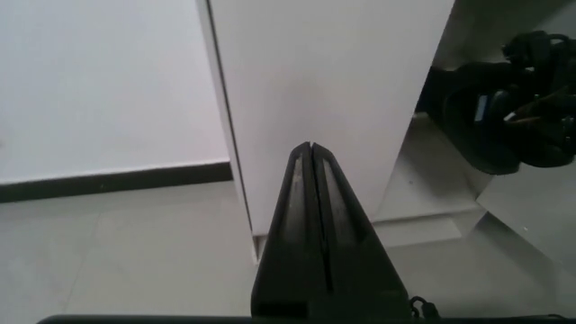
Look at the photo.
From the lens, point (507, 229) is about 669 mm away.
The camera sees the floor near (117, 252) at a depth of 617 mm.
The difference in camera distance, point (193, 228) minus point (37, 59), is 157 mm.
Point (505, 113) appears at a camera distance of 351 mm.
The distance between the lens and point (232, 189) is 707 mm.
